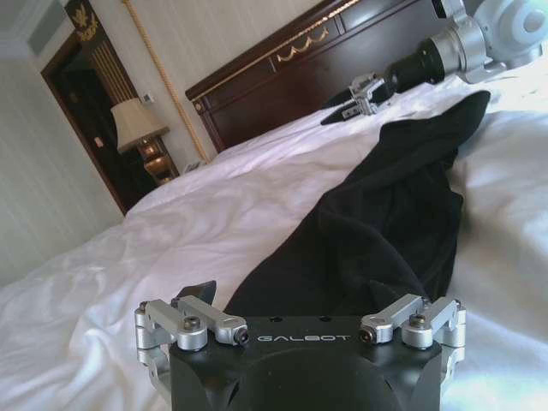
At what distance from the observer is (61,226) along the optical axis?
10.705ft

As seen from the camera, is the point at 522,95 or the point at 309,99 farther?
the point at 309,99

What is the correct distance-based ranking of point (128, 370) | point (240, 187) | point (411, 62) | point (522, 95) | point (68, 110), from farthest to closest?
point (68, 110) → point (240, 187) → point (522, 95) → point (411, 62) → point (128, 370)

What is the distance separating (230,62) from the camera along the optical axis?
2205mm

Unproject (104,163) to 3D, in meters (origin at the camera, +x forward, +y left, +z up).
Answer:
(3.575, 1.830, 0.490)

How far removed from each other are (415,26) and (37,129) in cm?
341.6

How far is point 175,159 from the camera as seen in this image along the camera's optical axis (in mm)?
2950

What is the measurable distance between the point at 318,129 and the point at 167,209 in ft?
1.921

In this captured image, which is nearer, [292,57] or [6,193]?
[292,57]

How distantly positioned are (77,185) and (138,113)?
1419 millimetres

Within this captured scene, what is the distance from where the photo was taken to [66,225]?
10.840 feet

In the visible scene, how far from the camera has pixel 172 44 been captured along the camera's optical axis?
2.430 meters

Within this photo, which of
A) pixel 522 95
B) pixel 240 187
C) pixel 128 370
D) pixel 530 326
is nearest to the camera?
pixel 530 326

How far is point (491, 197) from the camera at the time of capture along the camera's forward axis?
318 millimetres

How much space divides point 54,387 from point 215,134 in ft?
7.665

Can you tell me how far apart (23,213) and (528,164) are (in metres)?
3.730

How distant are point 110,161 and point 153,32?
1.642m

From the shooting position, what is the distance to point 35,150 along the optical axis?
3216 mm

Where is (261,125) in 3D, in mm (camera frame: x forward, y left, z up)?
(2311, 98, 578)

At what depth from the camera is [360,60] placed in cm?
183.7

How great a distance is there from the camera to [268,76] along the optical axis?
2.133 m

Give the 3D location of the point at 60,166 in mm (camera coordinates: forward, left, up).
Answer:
(3357, 2161, 435)

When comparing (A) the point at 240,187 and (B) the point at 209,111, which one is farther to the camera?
(B) the point at 209,111
